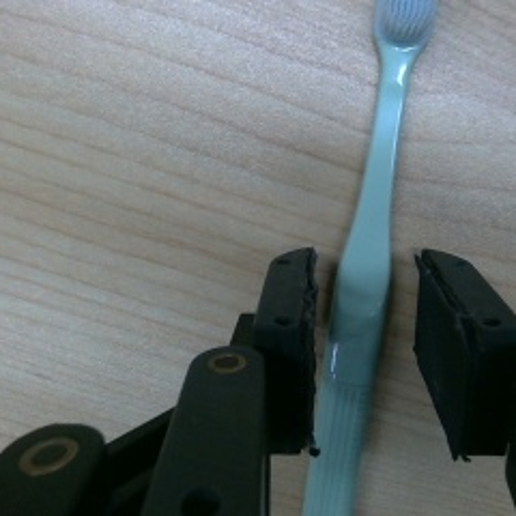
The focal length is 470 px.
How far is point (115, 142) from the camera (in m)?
0.107
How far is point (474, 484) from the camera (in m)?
0.120
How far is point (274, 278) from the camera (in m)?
0.082
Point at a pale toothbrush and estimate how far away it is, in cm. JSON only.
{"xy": [366, 267], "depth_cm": 10.7}
